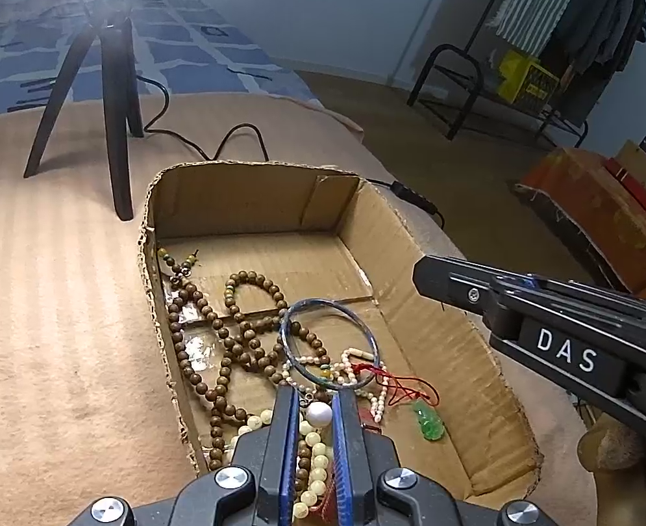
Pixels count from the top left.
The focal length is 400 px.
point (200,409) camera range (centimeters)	20
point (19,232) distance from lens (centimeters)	25
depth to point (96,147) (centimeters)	35
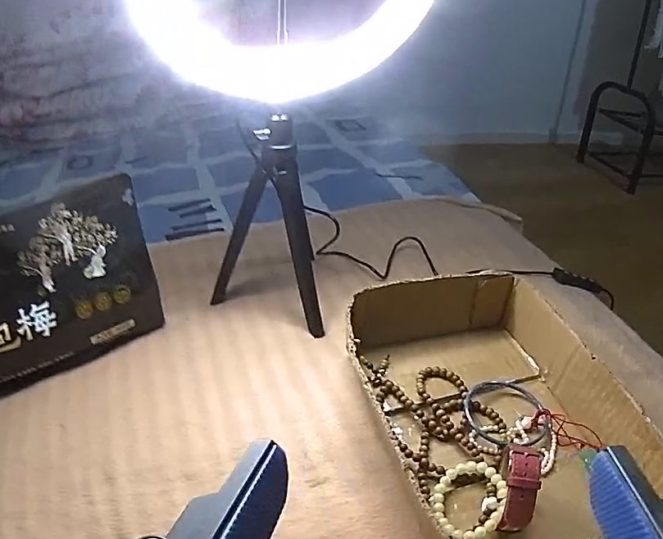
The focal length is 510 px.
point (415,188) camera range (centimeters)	80
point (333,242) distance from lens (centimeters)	63
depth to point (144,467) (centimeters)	35
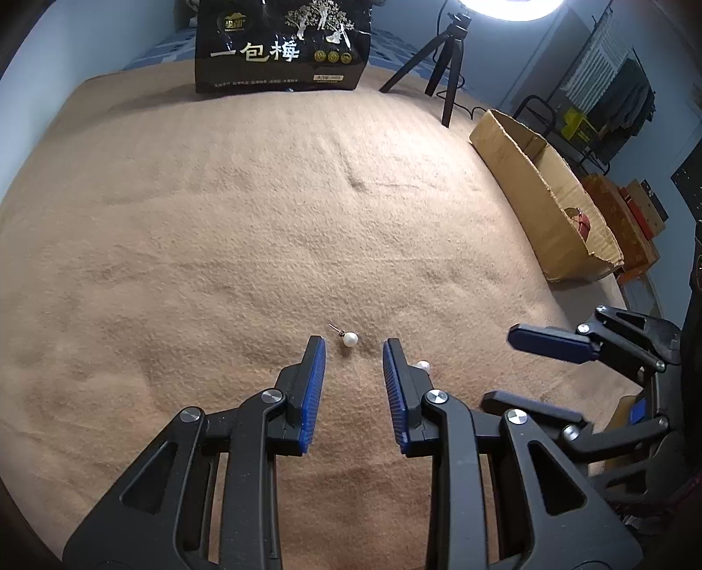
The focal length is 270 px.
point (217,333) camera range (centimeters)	14
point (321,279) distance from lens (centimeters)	17
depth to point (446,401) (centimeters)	7
